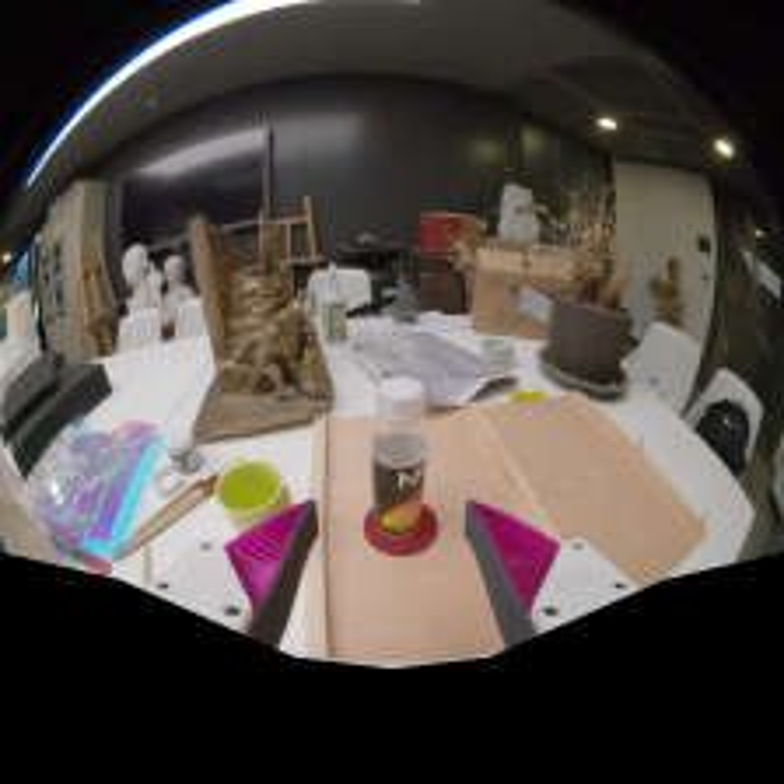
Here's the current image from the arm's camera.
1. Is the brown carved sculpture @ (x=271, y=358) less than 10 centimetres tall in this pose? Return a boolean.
False
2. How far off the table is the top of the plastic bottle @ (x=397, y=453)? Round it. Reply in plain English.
Its top is 19 centimetres up.
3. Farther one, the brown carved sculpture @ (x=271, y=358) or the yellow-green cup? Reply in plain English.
The more distant is the brown carved sculpture.
